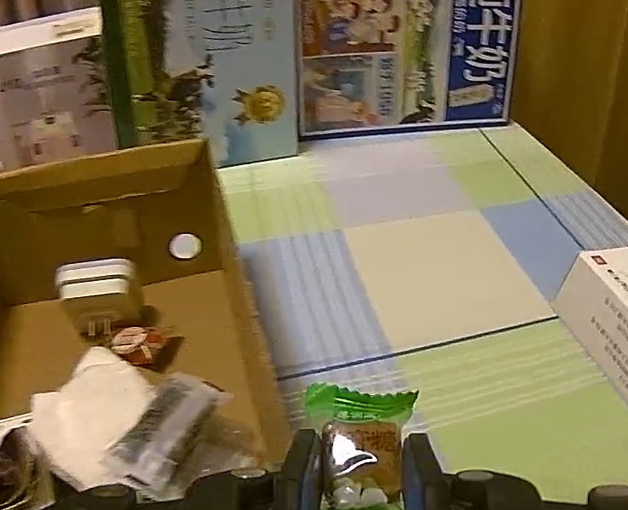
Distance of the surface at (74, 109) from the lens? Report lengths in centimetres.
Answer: Depth: 62.4 cm.
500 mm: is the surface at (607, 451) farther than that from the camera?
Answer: no
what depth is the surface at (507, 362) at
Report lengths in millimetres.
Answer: Somewhere near 463 mm.
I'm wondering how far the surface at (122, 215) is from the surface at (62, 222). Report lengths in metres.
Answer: Best guess: 0.051 m.
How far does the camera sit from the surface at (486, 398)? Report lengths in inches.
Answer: Depth: 17.1 in.
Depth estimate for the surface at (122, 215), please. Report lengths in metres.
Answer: Approximately 0.500 m.
